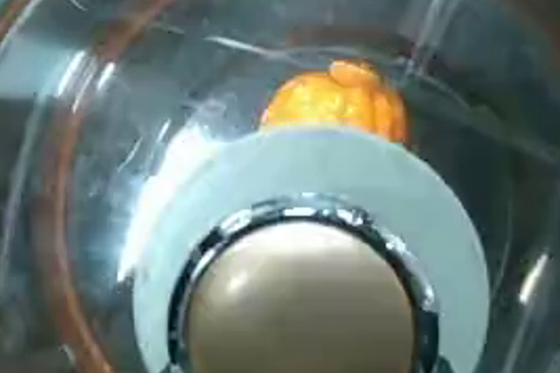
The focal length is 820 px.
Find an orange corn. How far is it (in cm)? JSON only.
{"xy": [334, 99], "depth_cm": 22.7}
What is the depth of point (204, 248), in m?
0.13
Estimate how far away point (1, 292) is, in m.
0.20
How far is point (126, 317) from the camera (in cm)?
21.2
